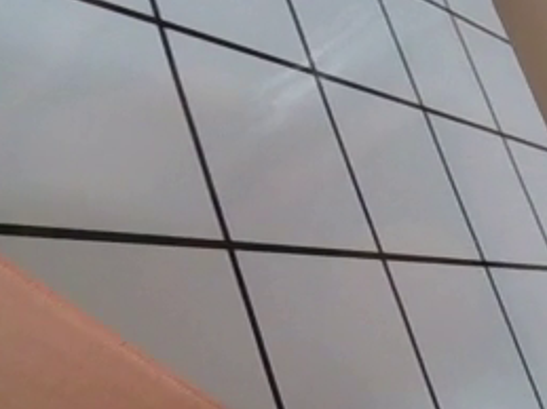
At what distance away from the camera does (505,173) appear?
1.783 feet

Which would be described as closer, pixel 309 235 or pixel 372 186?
pixel 309 235

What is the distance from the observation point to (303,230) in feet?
1.149

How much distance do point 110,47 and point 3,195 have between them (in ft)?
0.296

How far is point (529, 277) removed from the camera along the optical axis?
0.493 metres

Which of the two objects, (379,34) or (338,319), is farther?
(379,34)

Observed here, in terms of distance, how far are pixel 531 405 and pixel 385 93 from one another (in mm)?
185

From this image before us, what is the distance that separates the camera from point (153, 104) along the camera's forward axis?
32.0 cm

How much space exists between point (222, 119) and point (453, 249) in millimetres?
158

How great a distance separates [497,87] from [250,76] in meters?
0.286

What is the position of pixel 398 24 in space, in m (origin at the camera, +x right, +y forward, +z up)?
(0.077, 0.529, 0.109)

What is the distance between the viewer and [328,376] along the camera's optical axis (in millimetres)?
315

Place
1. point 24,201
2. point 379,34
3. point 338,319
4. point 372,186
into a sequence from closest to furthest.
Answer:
1. point 24,201
2. point 338,319
3. point 372,186
4. point 379,34

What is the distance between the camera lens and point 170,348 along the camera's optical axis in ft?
0.871

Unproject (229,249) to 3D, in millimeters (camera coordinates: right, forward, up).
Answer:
(-16, 310, -17)

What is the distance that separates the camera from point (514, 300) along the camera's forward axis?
1.521 ft

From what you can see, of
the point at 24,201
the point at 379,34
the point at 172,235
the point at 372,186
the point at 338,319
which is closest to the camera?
the point at 24,201

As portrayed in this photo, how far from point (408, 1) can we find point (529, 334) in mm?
232

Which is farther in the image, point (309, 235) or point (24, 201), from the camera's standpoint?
point (309, 235)

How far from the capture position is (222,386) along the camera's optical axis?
0.896 feet

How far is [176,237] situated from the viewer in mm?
293

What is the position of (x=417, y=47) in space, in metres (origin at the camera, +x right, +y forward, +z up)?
(0.089, 0.531, 0.096)

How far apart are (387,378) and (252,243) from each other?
82 millimetres
